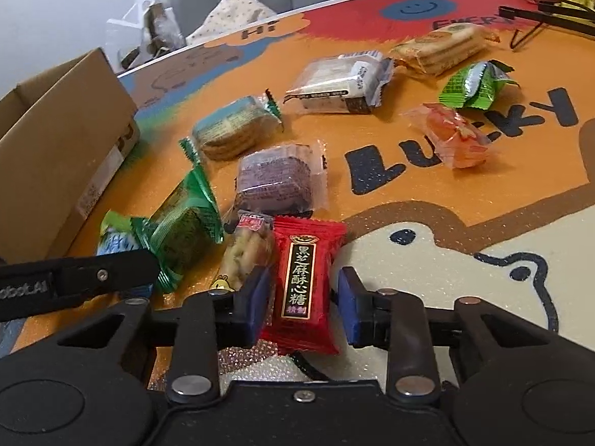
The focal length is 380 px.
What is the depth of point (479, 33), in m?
0.290
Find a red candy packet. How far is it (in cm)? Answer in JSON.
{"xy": [303, 286], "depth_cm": 13.9}
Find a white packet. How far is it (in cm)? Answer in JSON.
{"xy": [339, 84], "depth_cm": 26.9}
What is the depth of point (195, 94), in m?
0.399
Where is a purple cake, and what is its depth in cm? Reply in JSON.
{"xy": [278, 179], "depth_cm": 21.0}
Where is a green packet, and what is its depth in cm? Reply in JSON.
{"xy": [186, 230], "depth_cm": 19.9}
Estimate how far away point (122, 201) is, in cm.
28.3
